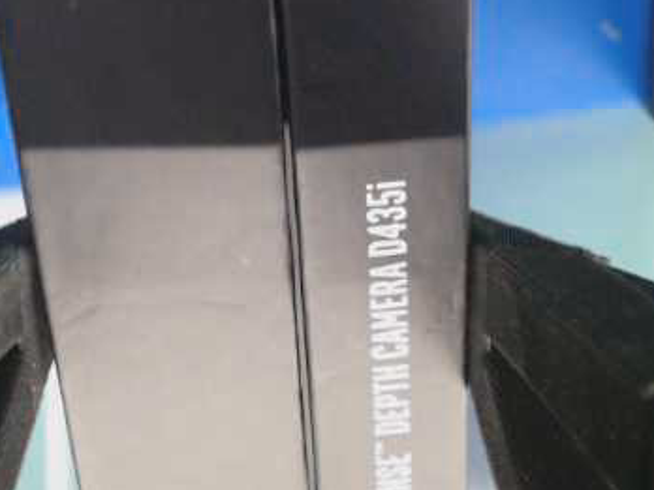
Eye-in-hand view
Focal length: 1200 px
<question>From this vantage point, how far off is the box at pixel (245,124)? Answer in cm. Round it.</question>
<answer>13 centimetres</answer>
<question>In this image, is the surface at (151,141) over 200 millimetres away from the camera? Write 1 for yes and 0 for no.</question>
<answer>0</answer>
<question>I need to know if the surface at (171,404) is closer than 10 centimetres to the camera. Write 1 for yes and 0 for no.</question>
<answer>0</answer>
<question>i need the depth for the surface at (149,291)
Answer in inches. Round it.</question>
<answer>6 inches</answer>
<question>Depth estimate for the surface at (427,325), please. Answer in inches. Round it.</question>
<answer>6 inches</answer>
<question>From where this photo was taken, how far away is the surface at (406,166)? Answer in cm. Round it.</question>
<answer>14 centimetres</answer>
